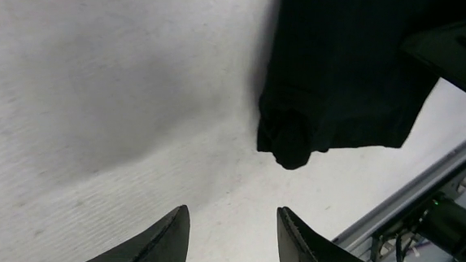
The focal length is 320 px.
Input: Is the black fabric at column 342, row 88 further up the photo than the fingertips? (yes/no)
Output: Yes.
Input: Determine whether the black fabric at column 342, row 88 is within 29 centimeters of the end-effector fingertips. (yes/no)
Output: Yes.
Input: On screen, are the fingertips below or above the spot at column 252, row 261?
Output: Above.
